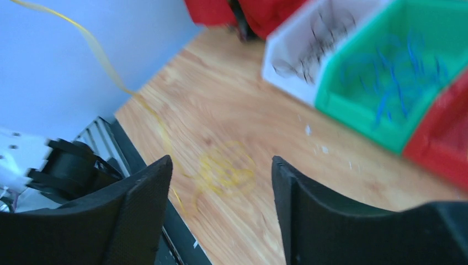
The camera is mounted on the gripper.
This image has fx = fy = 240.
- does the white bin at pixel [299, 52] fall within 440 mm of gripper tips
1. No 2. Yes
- 2
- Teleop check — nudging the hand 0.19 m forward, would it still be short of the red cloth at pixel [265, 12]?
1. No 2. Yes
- 2
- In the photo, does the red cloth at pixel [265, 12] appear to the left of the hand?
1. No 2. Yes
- 1
